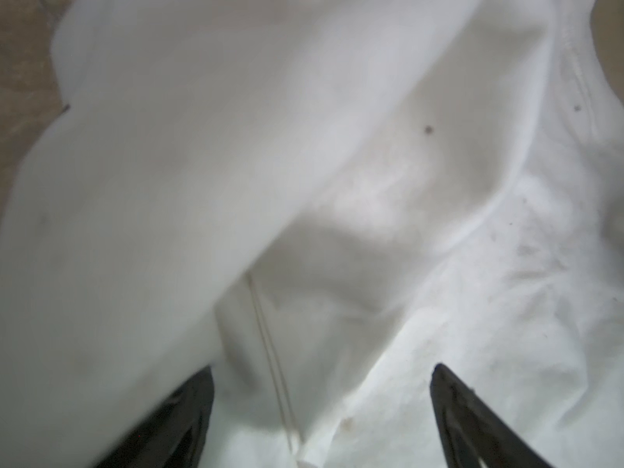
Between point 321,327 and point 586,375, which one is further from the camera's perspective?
point 586,375

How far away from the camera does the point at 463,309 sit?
0.152 m

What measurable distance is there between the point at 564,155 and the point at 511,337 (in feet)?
0.408

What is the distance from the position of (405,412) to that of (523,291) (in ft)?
0.338

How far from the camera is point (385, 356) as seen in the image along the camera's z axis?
0.142 metres

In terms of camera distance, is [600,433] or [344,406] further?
[600,433]

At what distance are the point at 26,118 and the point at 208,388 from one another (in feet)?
0.410

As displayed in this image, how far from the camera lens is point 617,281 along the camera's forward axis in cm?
18.3

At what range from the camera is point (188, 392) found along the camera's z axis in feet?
0.266

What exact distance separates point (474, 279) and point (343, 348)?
8.8 cm

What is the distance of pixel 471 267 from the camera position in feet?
0.503

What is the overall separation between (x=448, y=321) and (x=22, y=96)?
22.5cm

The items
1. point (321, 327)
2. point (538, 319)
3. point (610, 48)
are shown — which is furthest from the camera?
point (610, 48)

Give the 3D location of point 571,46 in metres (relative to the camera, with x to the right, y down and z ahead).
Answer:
(0.188, -0.127, 0.179)

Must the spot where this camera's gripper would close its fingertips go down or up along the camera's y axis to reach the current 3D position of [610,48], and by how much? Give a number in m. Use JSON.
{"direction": "up", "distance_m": 0.181}

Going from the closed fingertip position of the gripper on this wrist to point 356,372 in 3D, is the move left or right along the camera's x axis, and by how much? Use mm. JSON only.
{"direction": "right", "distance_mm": 20}

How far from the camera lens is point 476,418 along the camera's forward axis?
0.220 ft

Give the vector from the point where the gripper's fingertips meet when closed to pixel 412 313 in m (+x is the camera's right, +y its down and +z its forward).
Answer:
(0.053, -0.007, 0.050)

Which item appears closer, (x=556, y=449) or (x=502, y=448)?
(x=502, y=448)

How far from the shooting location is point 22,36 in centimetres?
10.9

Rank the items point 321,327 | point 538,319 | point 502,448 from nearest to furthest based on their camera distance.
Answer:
1. point 502,448
2. point 321,327
3. point 538,319

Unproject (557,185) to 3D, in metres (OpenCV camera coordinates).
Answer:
(0.168, -0.031, 0.172)

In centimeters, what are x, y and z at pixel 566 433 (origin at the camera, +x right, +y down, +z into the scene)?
(16.9, 12.3, 17.0)

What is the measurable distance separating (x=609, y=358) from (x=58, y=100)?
352 millimetres

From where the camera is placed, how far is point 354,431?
13.9cm

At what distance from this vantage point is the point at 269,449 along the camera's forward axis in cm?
12.5

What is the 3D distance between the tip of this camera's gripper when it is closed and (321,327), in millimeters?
37
